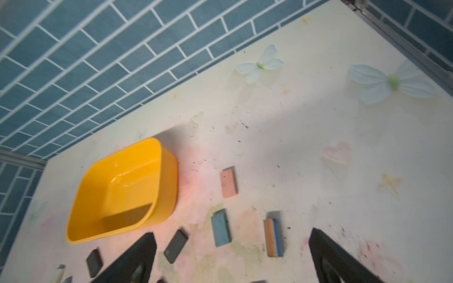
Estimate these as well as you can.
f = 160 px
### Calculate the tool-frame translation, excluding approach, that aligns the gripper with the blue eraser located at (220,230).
Left 1.3 cm; down 14.1 cm.

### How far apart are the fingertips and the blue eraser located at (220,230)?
17.9 cm.

